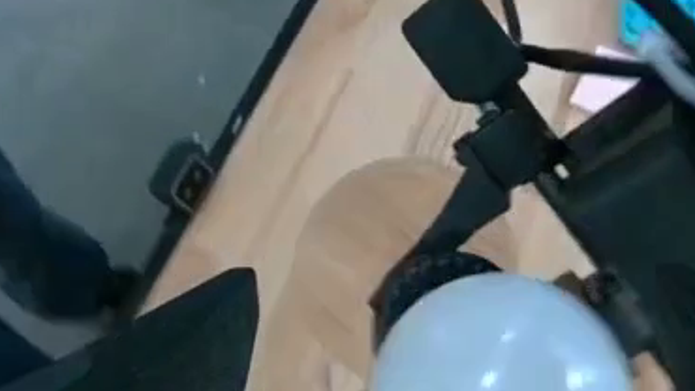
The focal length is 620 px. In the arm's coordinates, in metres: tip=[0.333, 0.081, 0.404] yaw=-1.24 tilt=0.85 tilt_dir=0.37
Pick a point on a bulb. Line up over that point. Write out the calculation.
Bulb: at (500, 390)
Going straight down, the gripper lands at: (467, 333)
Error right in the image ≈ 0.007 m
Error up in the image ≈ -0.012 m
Image right, in the arm's axes = (cos(yaw), sin(yaw)) = (cos(-1.24), sin(-1.24)) = (0.325, -0.946)
Image up, in the arm's axes = (-sin(yaw), cos(yaw)) = (0.946, 0.325)
Move = error right × image right + error up × image up = 0.007 × (0.325, -0.946) + (-0.012) × (0.946, 0.325) = (-0.009, -0.011) m
Target = tip + move = (0.333, 0.081) + (-0.009, -0.011) = (0.324, 0.070) m
Distance to move = √((-0.009)² + (-0.011)²) = 0.014 m
Lined up to begin with (within 0.02 m)? 0.014 < 0.02, so yes
